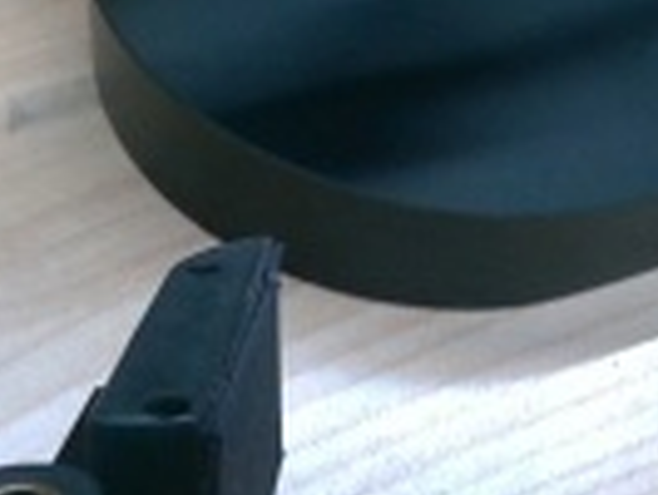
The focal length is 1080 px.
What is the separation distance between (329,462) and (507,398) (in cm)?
3.7

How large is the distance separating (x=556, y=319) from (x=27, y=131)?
11.6cm

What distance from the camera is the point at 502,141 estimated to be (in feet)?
0.79

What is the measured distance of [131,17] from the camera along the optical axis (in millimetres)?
251

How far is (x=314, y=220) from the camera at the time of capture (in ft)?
0.64

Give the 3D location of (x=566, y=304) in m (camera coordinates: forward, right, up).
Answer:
(0.215, 0.048, -0.012)

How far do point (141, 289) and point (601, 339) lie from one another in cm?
9.0

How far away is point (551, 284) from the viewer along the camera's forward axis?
0.685 ft

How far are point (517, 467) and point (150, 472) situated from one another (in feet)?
0.42

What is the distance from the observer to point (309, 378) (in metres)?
0.20

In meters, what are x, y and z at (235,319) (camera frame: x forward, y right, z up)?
(0.088, -0.008, -0.006)

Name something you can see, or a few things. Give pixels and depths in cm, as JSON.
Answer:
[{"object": "black oval tray", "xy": [517, 254], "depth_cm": 19.7}]

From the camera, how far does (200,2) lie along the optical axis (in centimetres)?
25.7

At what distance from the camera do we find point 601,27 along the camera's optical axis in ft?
0.88

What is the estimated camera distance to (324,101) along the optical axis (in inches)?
9.50
